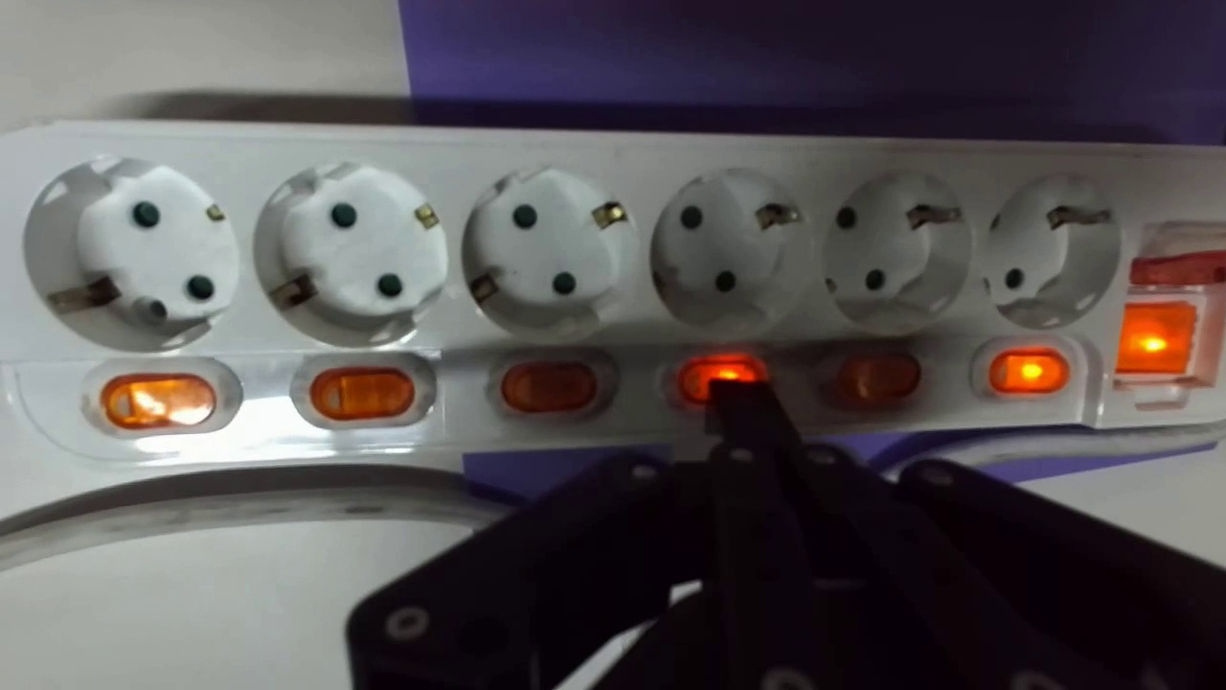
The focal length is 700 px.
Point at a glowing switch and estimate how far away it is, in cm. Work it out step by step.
Pixel: (713, 366)
Endpoints: (677, 389), (758, 358)
Size in the image = √((758 - 677)² + (389 - 358)²) = 87 px
Physical size ≈ 2.1 cm
Distance from the camera = focal length × physical size / size in the image = 700 × 2.1 / 87 = 16.9 cm
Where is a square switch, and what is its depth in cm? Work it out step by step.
Pixel: (1157, 330)
Endpoints: (1155, 374), (1157, 302)
Size in the image = √((1157 - 1155)² + (374 - 302)²) = 72 px
Physical size ≈ 2.0 cm
Distance from the camera = focal length × physical size / size in the image = 700 × 2.0 / 72 = 19.4 cm
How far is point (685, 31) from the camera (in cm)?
19.0
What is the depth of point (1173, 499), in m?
0.255
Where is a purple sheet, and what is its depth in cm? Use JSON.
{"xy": [814, 57], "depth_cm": 19.8}
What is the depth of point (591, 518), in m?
0.107
